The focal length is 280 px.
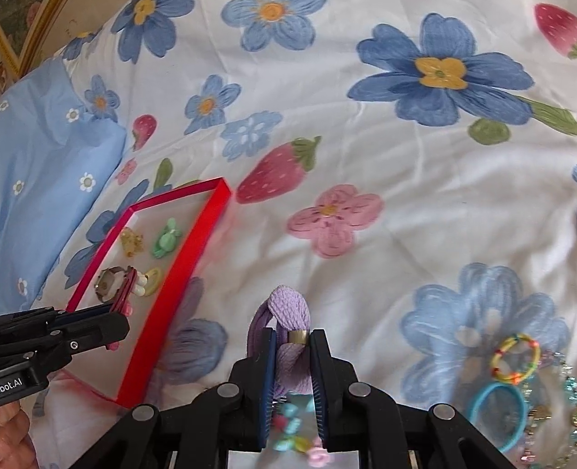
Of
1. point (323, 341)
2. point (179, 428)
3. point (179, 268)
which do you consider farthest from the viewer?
point (179, 268)

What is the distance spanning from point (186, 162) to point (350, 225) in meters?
0.365

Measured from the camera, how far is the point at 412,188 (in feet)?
0.718

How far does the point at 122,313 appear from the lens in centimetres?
15.3

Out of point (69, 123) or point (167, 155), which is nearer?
point (167, 155)

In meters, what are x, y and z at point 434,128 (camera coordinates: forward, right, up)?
(0.260, 0.156, 0.119)

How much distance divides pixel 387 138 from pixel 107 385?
1.295ft

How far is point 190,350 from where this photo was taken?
0.664 feet

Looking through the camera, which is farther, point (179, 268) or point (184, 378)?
point (179, 268)

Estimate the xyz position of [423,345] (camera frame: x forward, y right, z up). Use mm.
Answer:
(137, 77, -61)

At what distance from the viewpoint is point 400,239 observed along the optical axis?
0.193m

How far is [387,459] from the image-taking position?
0.046 m

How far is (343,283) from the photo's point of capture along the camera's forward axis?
0.625ft

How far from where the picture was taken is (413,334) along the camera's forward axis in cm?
14.4

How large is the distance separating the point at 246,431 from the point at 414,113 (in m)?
0.349

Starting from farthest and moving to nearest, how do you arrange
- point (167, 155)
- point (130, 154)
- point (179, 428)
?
point (130, 154)
point (167, 155)
point (179, 428)

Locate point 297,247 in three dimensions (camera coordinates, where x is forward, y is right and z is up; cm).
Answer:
(23.5, 0.8, -1.1)

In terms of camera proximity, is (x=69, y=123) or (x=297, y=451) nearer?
(x=297, y=451)

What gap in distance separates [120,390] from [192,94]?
1.826 ft

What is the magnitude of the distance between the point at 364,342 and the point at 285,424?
0.067 metres

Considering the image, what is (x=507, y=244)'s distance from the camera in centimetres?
14.9

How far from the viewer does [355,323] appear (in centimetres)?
16.5

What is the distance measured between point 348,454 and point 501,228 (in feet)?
0.584
